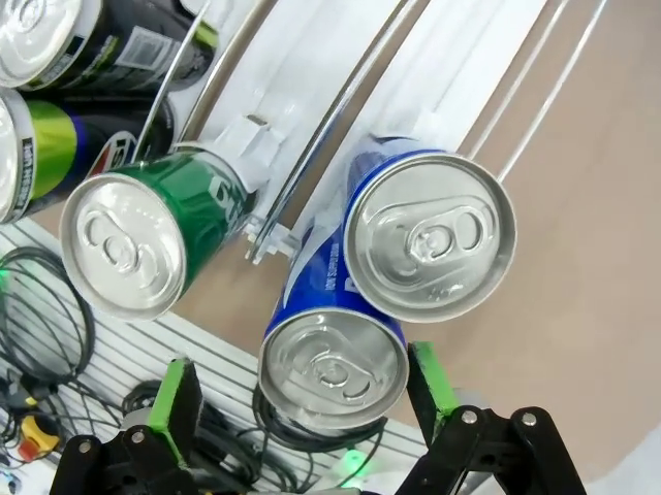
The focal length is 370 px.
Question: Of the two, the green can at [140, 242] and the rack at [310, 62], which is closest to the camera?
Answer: The green can sits closer.

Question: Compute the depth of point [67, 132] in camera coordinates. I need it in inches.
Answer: The camera is 4.5 in from point [67, 132].

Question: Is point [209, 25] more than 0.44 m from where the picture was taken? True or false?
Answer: False

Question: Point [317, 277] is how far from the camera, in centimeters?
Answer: Point [317, 277] sits about 13.2 cm away.

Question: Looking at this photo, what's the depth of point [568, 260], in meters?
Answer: It's about 0.254 m away.

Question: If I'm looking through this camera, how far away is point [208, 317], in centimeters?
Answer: The depth is 27.9 cm.

